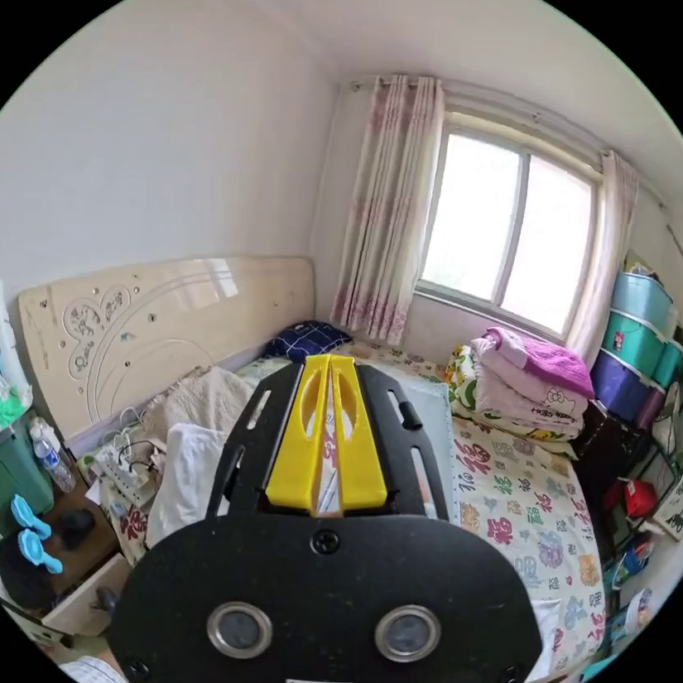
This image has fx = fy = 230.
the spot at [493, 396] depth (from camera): 130 cm
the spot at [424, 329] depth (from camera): 220 cm
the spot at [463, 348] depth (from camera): 185 cm
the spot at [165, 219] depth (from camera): 92 cm
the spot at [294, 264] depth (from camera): 210 cm
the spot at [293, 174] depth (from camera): 175 cm
